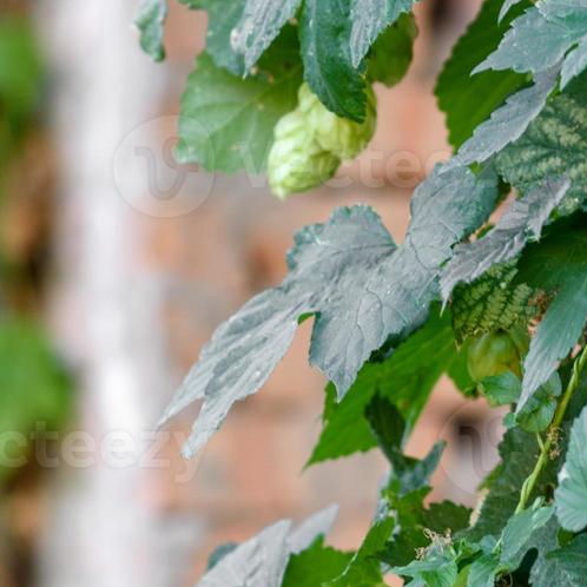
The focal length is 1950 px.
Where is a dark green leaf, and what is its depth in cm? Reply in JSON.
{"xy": [336, 298], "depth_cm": 59.2}
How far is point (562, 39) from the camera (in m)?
0.525
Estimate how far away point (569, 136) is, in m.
0.559
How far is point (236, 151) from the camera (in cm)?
74.3
